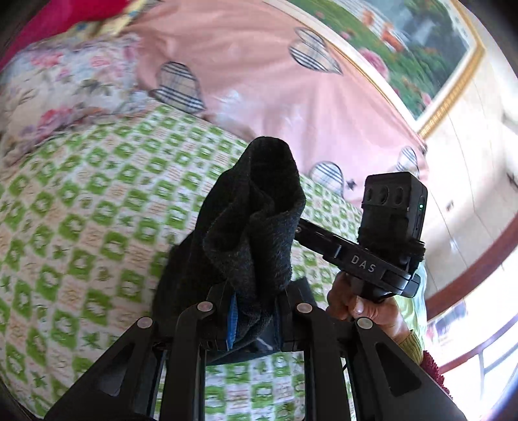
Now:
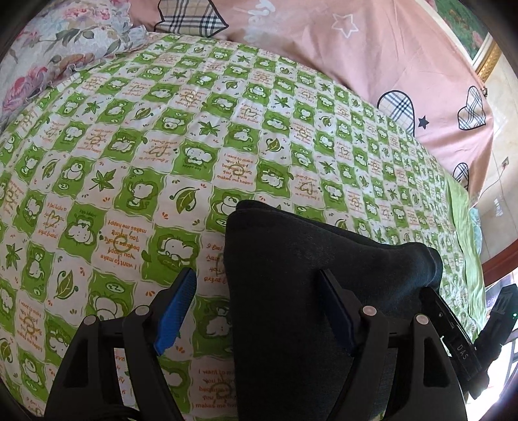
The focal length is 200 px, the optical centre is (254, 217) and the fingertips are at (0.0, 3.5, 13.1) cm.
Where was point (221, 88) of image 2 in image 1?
[193, 167]
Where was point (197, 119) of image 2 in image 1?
[177, 191]
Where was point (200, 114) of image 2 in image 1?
[179, 187]
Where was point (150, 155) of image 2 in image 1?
[151, 211]
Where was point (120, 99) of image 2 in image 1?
[130, 165]
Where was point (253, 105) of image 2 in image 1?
[211, 182]
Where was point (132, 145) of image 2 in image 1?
[142, 202]
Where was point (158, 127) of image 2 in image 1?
[155, 193]
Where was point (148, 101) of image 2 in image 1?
[148, 171]
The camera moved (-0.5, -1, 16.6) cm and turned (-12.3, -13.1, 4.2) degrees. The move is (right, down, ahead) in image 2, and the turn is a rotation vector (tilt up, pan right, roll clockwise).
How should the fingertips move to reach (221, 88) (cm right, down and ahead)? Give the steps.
Same point in image 1: (193, 167)
Lens distortion: too large to triangulate
Depth ~ 23.1 cm
Right of the camera ~ -4.6 cm
Down from the camera ~ -17.9 cm
Offset = (right, down, depth) - fingertips = (-4.6, -17.9, 23.1) - (0.0, 3.5, 13.1) = (-4.6, -21.4, 10.0) cm
Between the fingers? no
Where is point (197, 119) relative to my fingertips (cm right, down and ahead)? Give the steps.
Same point in image 1: (177, 191)
Lens distortion: too large to triangulate
Depth ~ 20.0 cm
Right of the camera ~ -6.6 cm
Down from the camera ~ -11.1 cm
Offset = (right, down, depth) - fingertips = (-6.6, -11.1, 20.0) - (0.0, 3.5, 13.1) = (-6.6, -14.6, 6.9) cm
Between the fingers? no
